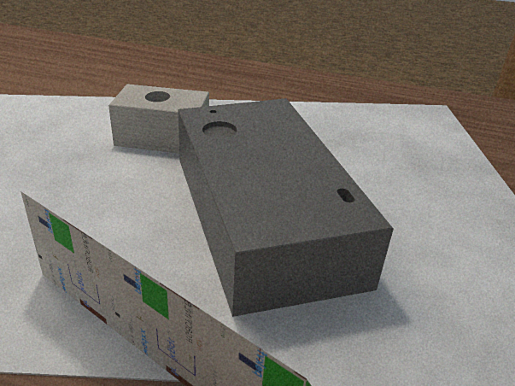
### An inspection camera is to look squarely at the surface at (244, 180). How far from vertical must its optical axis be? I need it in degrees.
0 degrees

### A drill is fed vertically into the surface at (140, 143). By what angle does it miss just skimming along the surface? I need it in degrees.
0 degrees

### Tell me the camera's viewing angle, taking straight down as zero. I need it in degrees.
54 degrees

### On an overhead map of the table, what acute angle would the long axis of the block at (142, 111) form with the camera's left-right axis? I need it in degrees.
8 degrees

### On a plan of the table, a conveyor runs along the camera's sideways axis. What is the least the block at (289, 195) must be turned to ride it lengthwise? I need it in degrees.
72 degrees

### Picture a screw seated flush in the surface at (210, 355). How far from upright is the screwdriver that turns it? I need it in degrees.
90 degrees

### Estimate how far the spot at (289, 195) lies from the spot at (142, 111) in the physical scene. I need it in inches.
6 inches

